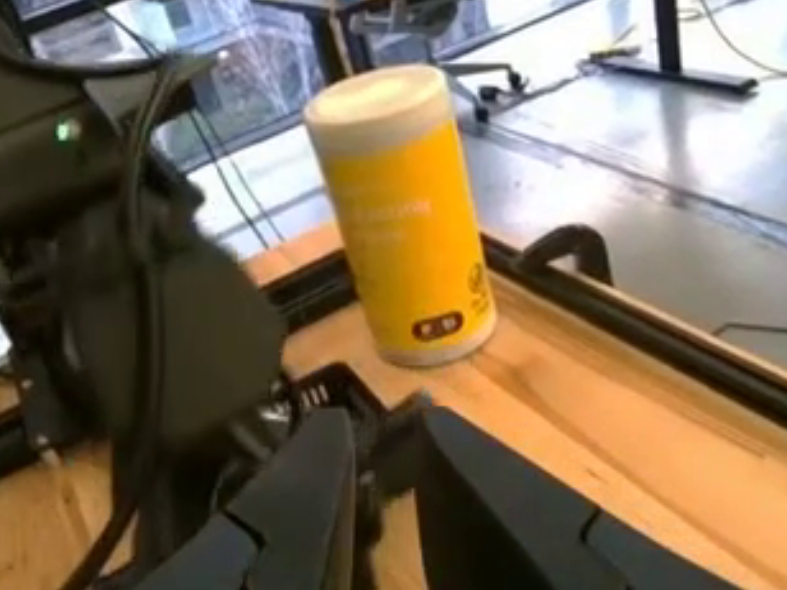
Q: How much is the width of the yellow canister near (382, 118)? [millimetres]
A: 96 millimetres wide.
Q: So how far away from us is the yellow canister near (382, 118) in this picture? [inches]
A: Depth: 22.0 inches.
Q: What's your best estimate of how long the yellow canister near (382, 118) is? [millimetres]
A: Roughly 228 millimetres at its longest.
